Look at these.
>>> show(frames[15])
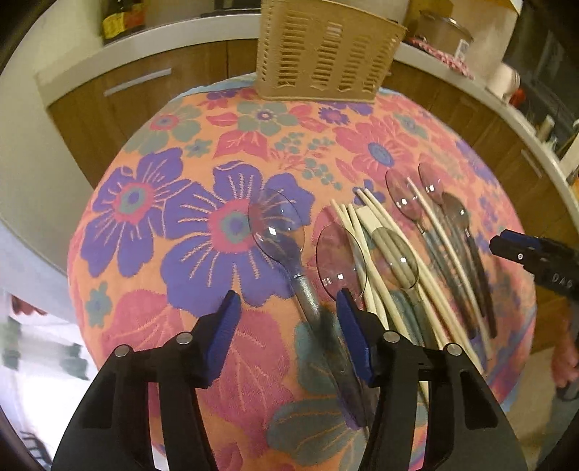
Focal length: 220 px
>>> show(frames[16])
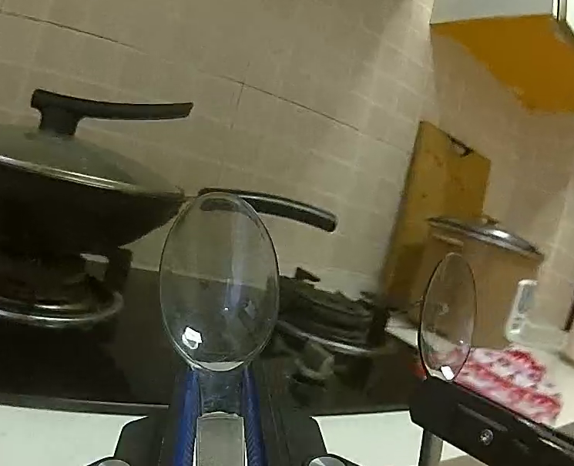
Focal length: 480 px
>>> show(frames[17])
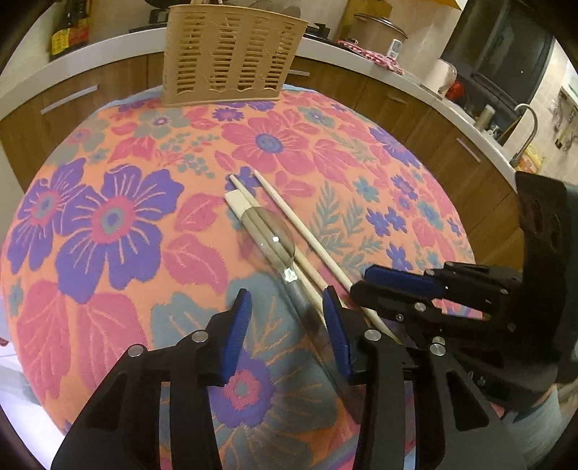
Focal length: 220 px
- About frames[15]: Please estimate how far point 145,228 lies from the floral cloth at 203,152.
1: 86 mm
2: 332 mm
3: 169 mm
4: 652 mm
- 1
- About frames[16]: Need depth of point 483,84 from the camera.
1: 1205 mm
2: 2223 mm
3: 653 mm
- 1
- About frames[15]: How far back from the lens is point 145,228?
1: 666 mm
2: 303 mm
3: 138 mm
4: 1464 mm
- 3
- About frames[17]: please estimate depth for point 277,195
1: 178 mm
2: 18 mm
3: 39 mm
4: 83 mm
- 1
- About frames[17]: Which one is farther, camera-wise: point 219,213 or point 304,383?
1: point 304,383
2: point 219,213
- 2
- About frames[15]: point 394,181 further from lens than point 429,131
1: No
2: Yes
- 1
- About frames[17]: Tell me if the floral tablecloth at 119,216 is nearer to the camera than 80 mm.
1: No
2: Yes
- 1
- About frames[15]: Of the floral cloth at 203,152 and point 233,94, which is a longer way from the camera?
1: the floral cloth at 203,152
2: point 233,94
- 2
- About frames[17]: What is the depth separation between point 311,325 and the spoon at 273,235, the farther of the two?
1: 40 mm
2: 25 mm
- 2
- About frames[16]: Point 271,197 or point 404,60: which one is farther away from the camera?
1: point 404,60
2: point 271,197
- 1
